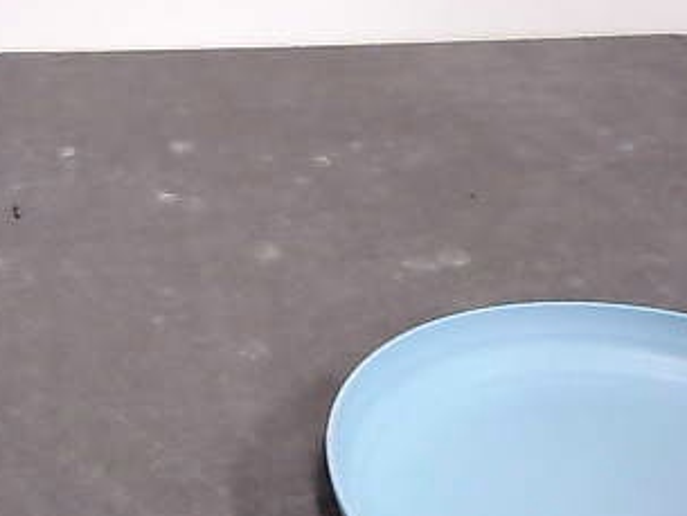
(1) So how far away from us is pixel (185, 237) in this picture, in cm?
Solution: 48.5 centimetres
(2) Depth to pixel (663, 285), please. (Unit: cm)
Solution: 47.8 centimetres
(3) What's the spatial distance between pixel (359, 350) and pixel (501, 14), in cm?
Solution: 47.7 centimetres
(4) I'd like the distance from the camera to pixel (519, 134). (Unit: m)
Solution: 0.644 metres
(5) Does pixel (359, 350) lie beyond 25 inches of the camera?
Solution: no
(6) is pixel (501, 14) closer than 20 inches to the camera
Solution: no
